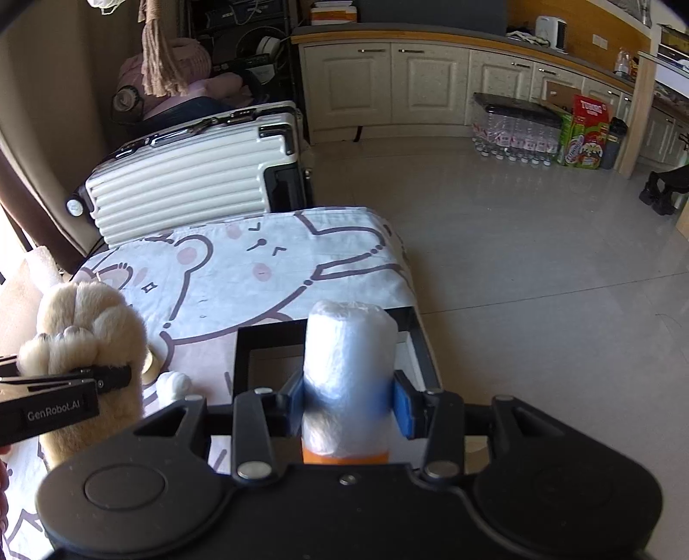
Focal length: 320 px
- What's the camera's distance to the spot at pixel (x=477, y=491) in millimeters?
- ~48 mm
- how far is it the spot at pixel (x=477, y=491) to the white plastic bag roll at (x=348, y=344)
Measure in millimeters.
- ~72 mm
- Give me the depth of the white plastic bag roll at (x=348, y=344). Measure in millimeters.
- ~113 mm
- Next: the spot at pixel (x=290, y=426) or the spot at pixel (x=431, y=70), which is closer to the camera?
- The spot at pixel (x=290, y=426)
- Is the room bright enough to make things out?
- Yes, it's lit well enough
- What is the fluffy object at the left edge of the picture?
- A beige plush paw
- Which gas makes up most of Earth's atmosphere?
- Nitrogen
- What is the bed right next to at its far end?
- A silver hard-shell suitcase is next to the far end of the bed.
